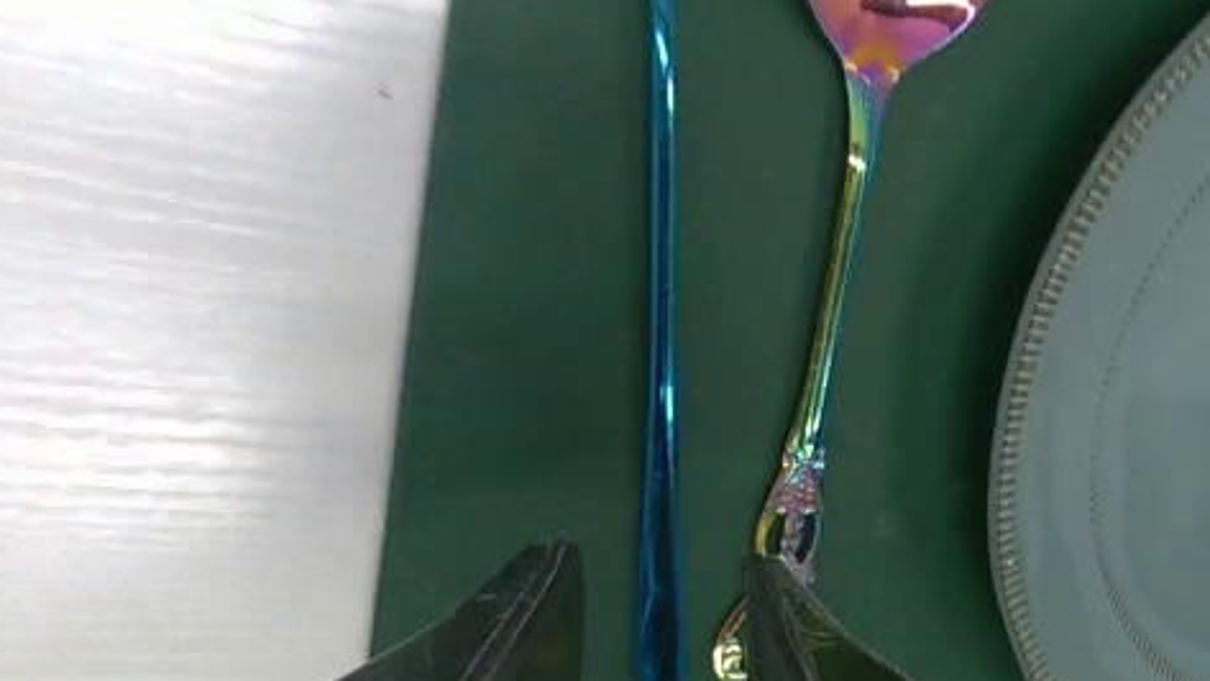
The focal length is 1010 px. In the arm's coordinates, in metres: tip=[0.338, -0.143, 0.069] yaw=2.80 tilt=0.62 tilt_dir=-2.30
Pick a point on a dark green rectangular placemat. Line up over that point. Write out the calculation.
Dark green rectangular placemat: at (518, 446)
Where the gripper would land: (597, 453)
Error right in the picture ≈ -0.016 m
Error up in the picture ≈ 0.002 m
Picture right, in the arm's axes = (cos(yaw), sin(yaw)) = (cos(2.80), sin(2.80)) = (-0.942, 0.335)
Picture up, in the arm's axes = (-sin(yaw), cos(yaw)) = (-0.335, -0.942)
Move = error right * picture right + error up * picture up = -0.016 * (-0.942, 0.335) + 0.002 * (-0.335, -0.942) = (0.014, -0.007) m
Target = tip + move = (0.338, -0.143) + (0.014, -0.007) = (0.352, -0.150) m
Length of the move = sqrt(0.014^2 + (-0.007)^2) = 0.016 m
Already lined up (within 0.02 m)? 0.016 < 0.02, so yes
